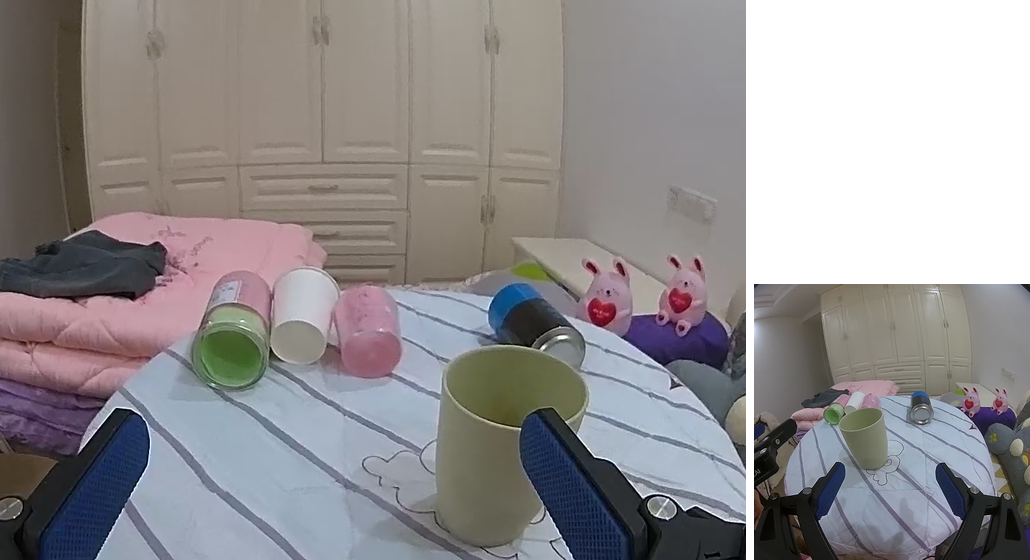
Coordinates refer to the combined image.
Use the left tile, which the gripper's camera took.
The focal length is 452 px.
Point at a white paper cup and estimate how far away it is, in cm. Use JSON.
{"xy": [301, 306], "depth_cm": 42.0}
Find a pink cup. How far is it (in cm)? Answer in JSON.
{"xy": [367, 325], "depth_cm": 39.0}
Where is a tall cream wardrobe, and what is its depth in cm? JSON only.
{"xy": [323, 58], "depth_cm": 184.4}
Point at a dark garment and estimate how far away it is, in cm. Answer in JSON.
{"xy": [82, 270], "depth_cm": 98.7}
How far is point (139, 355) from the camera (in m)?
0.868
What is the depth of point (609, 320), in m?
0.699
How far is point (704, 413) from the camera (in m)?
0.302
